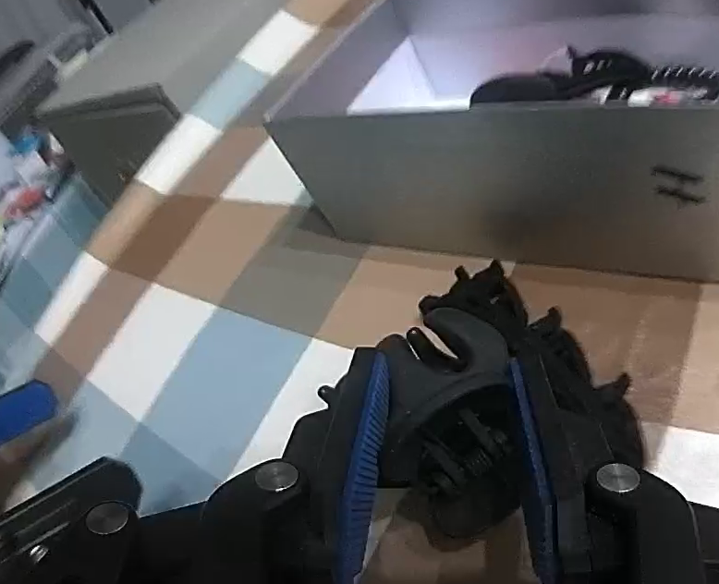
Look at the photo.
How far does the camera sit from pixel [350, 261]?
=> 23.0 centimetres
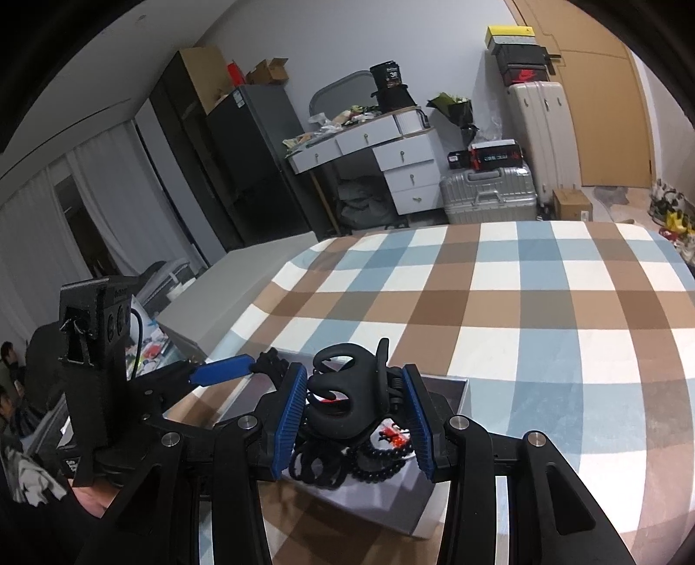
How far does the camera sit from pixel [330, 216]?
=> 199.1 centimetres
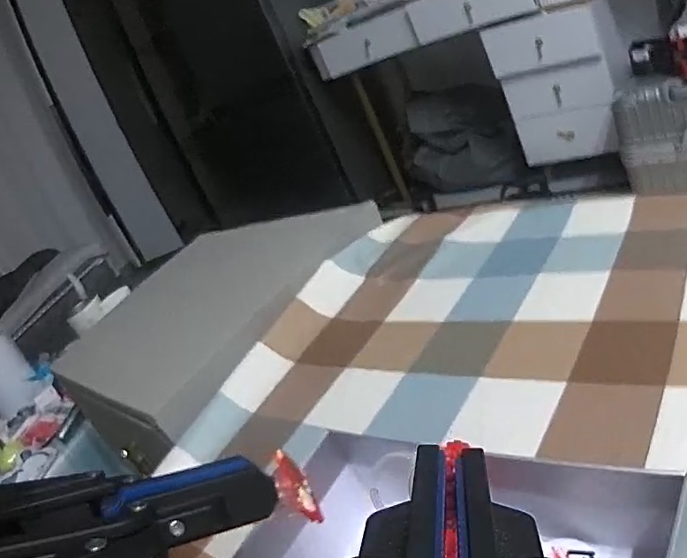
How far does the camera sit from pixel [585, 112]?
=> 144.6 centimetres
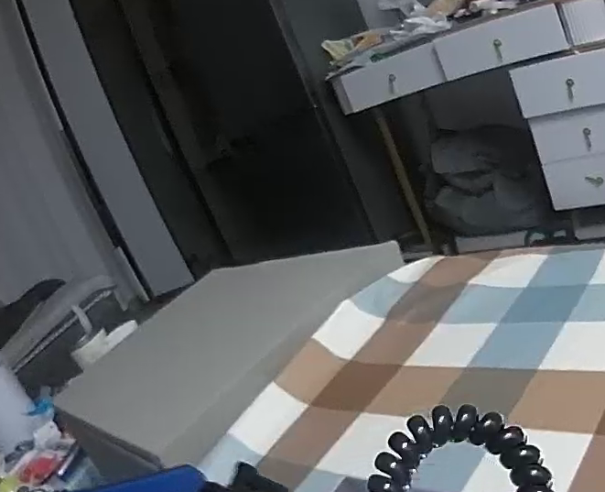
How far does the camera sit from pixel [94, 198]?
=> 322.2 centimetres
